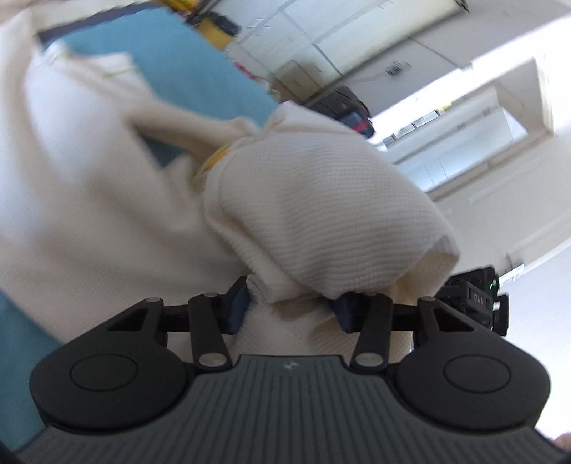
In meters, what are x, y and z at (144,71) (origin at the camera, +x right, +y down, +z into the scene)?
(-0.169, -0.173, 0.241)

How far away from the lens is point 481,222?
1521mm

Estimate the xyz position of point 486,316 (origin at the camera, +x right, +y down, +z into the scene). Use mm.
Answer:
(163, 79, 167)

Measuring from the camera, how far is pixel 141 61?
24.1cm

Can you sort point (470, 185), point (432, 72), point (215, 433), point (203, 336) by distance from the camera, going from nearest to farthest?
point (215, 433) → point (203, 336) → point (432, 72) → point (470, 185)

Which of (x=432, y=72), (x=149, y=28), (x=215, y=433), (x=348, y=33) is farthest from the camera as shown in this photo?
(x=348, y=33)

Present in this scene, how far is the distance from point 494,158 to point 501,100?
1.005 meters

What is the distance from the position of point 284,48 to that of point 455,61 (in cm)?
108.3

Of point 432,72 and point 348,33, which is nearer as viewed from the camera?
point 432,72

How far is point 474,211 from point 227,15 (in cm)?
211.4

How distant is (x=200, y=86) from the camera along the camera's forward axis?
12.58 inches

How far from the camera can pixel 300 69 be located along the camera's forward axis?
1662mm

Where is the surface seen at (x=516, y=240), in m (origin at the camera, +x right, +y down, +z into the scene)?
(1.491, 0.128, 1.282)

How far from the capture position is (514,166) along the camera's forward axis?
58.29 inches

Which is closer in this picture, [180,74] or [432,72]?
[180,74]

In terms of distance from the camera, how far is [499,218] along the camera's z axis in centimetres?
143.3

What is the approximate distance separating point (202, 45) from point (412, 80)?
4.353ft

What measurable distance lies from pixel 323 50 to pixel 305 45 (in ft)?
0.444

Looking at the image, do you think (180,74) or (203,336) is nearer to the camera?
(203,336)

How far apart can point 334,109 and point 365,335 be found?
4.284 feet

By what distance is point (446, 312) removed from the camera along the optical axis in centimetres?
8.1

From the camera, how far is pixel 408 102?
49.14 inches

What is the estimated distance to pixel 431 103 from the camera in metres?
1.243
